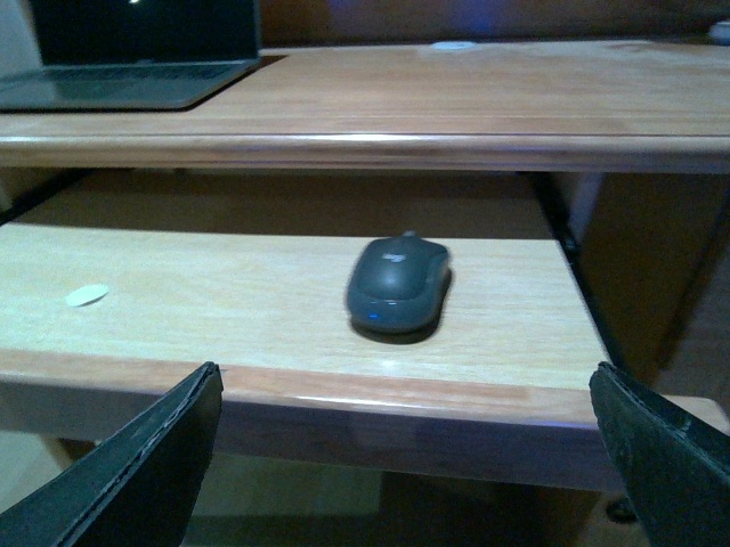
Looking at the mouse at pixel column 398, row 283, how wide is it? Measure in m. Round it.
0.06 metres
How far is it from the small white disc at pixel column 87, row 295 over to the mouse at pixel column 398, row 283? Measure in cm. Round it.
23 centimetres
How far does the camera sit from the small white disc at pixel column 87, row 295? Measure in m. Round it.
0.32 metres
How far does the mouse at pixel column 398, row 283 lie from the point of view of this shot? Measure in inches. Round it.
10 inches
